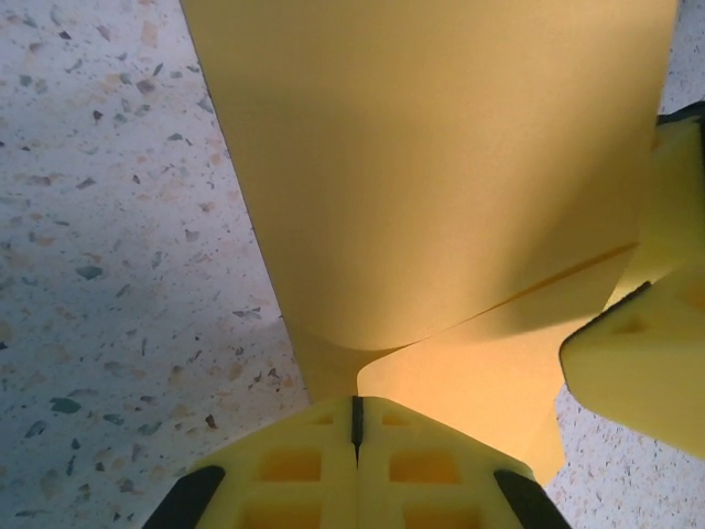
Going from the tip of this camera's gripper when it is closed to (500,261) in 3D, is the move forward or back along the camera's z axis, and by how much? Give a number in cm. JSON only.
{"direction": "forward", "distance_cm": 2.6}

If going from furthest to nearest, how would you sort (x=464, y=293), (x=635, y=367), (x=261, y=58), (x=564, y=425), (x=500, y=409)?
(x=564, y=425), (x=500, y=409), (x=464, y=293), (x=261, y=58), (x=635, y=367)

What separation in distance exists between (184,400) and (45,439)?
0.085 feet

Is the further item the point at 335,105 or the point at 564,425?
the point at 564,425

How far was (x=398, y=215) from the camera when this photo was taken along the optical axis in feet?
0.368

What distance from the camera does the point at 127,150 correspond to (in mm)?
89

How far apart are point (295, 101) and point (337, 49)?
0.052 feet

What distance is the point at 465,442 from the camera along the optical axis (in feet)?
0.228

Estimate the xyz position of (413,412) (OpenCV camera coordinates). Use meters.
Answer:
(0.012, 0.028, 0.082)

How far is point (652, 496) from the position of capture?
0.708 ft

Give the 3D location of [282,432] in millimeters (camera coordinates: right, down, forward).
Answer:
(-12, 29, 74)

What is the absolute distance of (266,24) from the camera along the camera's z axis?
0.318ft

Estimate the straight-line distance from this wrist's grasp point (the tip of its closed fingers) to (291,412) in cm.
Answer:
2.4

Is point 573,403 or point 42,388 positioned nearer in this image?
point 42,388

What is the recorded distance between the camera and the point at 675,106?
229mm

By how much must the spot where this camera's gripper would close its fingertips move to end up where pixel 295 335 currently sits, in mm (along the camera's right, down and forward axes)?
(-16, -16, 17)

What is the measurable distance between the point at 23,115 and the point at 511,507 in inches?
4.10

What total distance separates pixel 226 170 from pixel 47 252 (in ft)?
0.131

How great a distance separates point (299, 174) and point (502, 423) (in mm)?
108

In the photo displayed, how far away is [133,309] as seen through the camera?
0.090m

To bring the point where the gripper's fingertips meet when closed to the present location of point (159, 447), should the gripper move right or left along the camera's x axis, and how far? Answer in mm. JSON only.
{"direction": "left", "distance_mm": 43}

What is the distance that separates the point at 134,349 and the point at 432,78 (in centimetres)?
9.3

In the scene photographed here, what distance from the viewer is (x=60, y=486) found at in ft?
0.273

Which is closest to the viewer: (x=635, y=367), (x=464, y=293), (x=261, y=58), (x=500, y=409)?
(x=635, y=367)

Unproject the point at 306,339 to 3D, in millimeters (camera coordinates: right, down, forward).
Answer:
(-12, 20, 111)

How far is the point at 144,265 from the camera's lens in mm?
91

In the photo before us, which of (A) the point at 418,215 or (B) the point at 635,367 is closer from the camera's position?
(B) the point at 635,367
